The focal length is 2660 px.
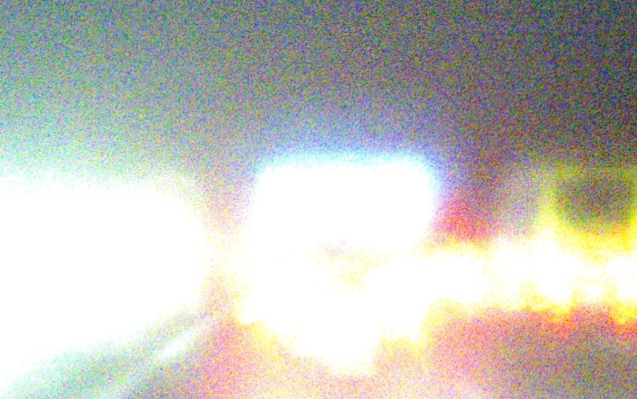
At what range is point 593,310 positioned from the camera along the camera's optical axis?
228 ft

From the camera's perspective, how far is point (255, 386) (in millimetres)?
28820

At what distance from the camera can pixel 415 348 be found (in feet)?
95.1

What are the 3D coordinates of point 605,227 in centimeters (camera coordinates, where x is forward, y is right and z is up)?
(6953, 750, -72)

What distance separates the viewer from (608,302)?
69.5 metres

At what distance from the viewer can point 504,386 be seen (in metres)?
28.9

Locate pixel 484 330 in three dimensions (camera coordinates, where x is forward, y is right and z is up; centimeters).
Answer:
(2898, 181, -142)

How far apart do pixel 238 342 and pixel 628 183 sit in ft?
137

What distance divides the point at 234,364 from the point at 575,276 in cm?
4148

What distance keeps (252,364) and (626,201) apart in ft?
137

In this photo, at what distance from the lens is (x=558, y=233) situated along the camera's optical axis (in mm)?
69583

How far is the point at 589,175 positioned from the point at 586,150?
26.0 inches

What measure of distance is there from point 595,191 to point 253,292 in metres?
41.4

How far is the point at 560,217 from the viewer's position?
228 feet

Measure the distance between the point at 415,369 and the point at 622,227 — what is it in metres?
41.2

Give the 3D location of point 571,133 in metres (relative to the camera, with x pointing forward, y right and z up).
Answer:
(69.62, 6.60, 1.71)

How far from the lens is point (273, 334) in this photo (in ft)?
94.8

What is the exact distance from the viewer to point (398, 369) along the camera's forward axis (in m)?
28.8
